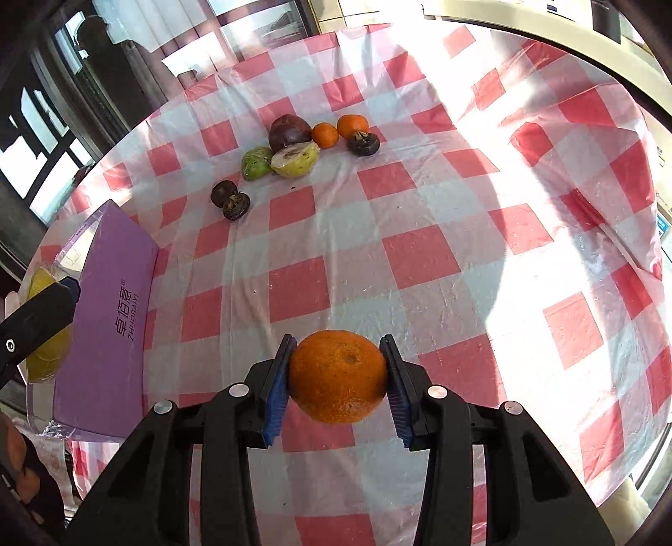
**Question:** Need to know how much deeper the spot at pixel 267,202 is than the spot at pixel 421,322.
**Answer:** ~12.1 centimeters.

**Question:** Which sits in front relative to the camera, the spot at pixel 249,277 or the spot at pixel 168,140?
**Answer:** The spot at pixel 249,277.

**Question:** What distance separates the spot at pixel 462,207 from the camera?
**Answer:** ~23.1 centimeters.

**Question:** Does the spot at pixel 341,467 fall at a range of less than 7.2 centimeters from the camera?
**Answer:** No.

